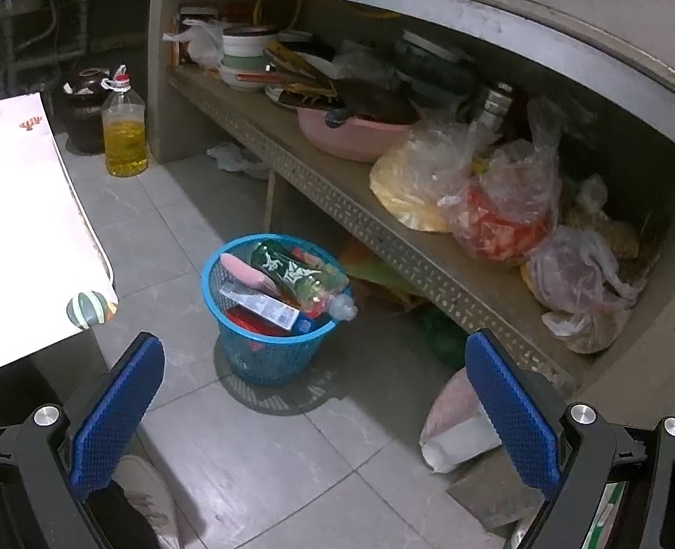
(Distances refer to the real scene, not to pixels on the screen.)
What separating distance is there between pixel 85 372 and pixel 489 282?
29.20 inches

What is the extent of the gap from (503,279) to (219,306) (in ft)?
1.512

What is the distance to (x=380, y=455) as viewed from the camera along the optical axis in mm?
666

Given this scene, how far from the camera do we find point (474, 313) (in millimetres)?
492

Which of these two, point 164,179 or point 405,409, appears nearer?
point 405,409

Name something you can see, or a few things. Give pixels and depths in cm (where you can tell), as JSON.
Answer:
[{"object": "blue mesh waste basket", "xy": [270, 351]}, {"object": "green plastic bottle", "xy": [300, 281], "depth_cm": 62.0}, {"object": "white sack", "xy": [459, 424], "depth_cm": 57.5}, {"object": "pink basin", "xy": [349, 132]}, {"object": "oil bottle", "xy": [125, 132], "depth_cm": 101.7}]

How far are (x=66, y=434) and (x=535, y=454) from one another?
105mm

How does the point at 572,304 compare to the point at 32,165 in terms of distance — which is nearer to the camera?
the point at 32,165

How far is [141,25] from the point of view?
1.200 m

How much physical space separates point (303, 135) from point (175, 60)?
62.1 centimetres

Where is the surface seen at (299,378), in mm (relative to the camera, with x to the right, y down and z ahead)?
(-76, 217, 757)

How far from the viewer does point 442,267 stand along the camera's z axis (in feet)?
1.684

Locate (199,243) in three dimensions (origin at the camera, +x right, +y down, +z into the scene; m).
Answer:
(-0.371, -0.078, 0.957)

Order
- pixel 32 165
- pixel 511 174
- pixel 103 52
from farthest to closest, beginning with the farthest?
pixel 103 52, pixel 511 174, pixel 32 165

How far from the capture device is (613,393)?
1.025 ft

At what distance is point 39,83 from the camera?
40.68 inches

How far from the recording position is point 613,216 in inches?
24.93

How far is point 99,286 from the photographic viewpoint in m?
0.231
